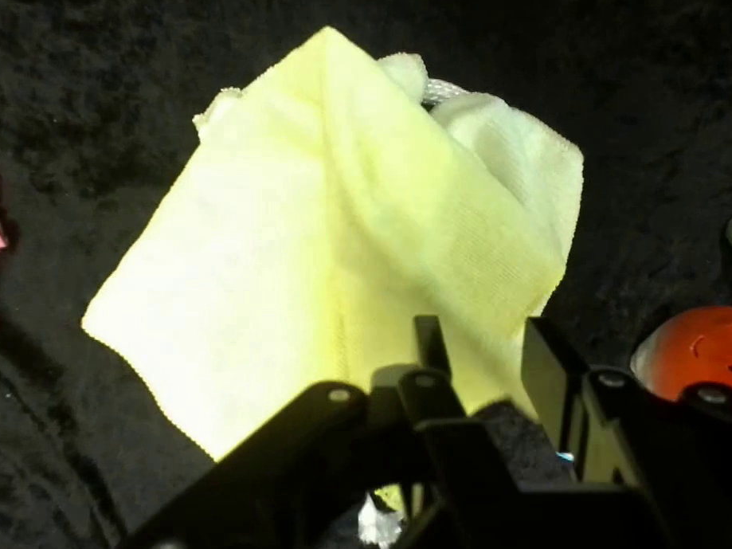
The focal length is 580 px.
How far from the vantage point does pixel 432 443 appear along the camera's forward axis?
0.097m

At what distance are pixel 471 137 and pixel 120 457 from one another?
0.878ft

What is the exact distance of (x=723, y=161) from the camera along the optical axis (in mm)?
333

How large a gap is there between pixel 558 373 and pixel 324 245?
0.133 metres

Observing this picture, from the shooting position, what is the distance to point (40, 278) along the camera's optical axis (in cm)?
32.5

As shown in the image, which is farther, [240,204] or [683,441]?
[240,204]

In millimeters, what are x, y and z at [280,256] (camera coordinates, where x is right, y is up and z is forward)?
(-37, 8, 258)

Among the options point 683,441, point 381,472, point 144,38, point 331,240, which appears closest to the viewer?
point 683,441

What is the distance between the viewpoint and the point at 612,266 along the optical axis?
1.120ft

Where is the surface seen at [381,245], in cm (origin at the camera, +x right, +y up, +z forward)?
(0.7, 1.2, 23.7)

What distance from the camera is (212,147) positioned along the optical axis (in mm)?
259

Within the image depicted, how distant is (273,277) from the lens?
0.261m

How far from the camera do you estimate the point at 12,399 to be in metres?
0.335

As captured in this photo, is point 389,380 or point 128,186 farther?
point 128,186

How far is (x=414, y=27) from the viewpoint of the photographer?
31.3 cm

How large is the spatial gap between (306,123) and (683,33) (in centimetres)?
22.4

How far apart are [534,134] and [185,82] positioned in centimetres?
18.6

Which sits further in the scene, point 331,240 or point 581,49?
point 581,49

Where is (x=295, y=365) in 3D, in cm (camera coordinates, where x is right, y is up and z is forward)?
(-3.1, -4.1, 26.4)

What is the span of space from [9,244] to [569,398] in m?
0.307

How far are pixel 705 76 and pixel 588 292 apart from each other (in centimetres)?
13.7

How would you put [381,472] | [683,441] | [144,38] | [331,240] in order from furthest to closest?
[144,38], [331,240], [381,472], [683,441]

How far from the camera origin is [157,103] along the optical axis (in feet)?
1.028
